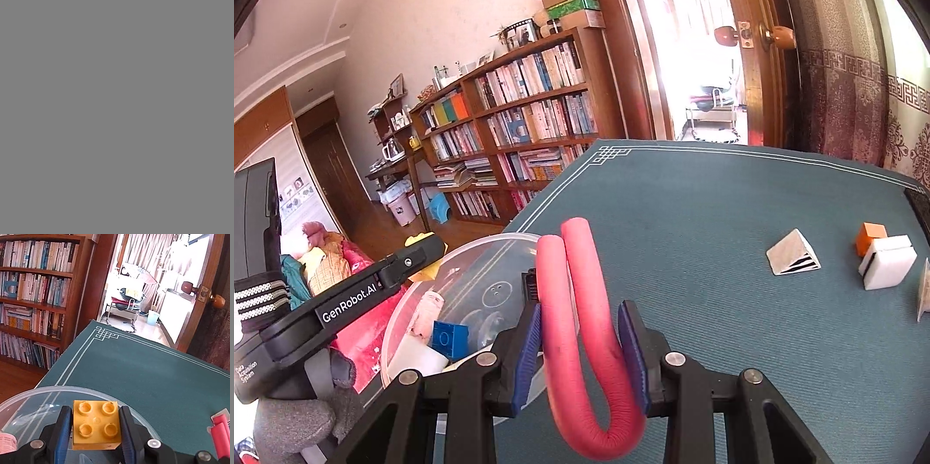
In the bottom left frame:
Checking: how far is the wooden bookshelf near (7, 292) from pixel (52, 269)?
The wooden bookshelf near (7, 292) and pixel (52, 269) sit about 436 millimeters from each other.
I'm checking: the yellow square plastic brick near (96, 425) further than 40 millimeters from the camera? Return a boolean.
True
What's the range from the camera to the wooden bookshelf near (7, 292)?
The photo places the wooden bookshelf near (7, 292) at a depth of 1137 millimeters.
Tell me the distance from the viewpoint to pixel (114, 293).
Pixel (114, 293) appears at a camera distance of 2950 millimeters.
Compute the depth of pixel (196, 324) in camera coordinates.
The distance from the camera to pixel (196, 324) is 583 millimeters.
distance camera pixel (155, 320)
The range from the camera to pixel (155, 320) is 3852 millimeters.
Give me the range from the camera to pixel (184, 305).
Pixel (184, 305) lies at roughly 2964 millimeters from the camera.
